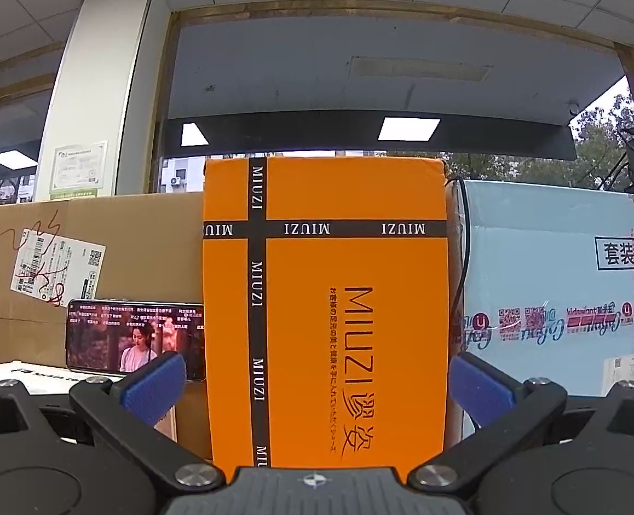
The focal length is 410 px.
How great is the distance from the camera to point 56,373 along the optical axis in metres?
0.348

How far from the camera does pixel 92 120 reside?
5.738 feet

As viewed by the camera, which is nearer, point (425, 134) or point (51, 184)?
point (51, 184)

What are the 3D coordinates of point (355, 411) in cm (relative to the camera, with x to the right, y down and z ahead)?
(3.3, 13.0, 32.9)

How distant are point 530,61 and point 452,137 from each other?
1231 millimetres

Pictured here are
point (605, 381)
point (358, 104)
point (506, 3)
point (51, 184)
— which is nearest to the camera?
point (605, 381)

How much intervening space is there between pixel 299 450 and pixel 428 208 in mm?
235

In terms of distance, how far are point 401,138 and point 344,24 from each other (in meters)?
1.569

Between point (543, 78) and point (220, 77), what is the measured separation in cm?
279.1

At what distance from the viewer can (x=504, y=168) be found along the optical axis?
3.758 metres

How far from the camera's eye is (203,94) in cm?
338.7

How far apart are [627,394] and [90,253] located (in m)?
0.469

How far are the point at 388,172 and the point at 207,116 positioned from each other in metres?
3.899

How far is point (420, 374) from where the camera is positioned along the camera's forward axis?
334mm

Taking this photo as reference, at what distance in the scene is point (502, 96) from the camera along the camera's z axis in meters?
3.356

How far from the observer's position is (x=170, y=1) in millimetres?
2099

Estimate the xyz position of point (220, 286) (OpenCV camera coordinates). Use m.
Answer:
(-0.079, 0.024, 0.332)

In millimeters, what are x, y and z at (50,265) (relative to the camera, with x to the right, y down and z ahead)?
(-309, 9, 405)

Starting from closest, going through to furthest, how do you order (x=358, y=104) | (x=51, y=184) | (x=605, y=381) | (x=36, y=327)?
(x=605, y=381)
(x=36, y=327)
(x=51, y=184)
(x=358, y=104)

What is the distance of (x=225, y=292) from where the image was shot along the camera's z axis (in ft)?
1.090

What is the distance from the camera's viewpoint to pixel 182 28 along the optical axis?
7.769 ft

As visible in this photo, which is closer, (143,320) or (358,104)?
(143,320)
